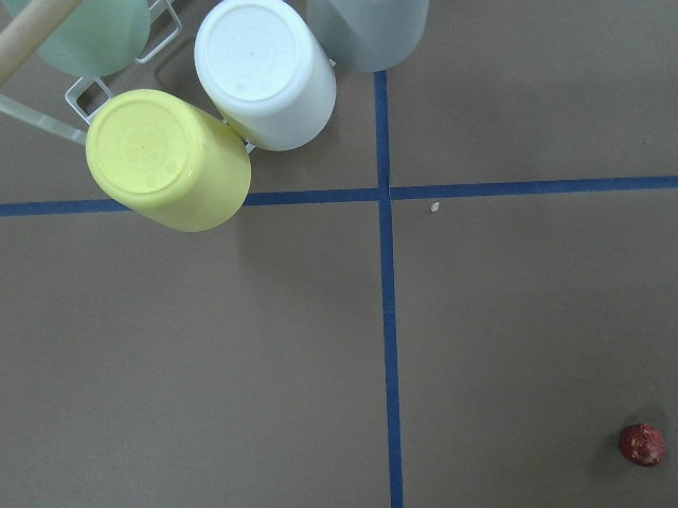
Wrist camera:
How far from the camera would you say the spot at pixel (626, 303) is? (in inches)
15.1 in
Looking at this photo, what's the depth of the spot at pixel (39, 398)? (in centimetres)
39.4 cm
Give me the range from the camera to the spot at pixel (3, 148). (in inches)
15.5 in
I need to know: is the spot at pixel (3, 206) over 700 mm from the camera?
nope
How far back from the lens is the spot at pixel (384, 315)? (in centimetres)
38.8 cm
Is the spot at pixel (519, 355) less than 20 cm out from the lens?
nope
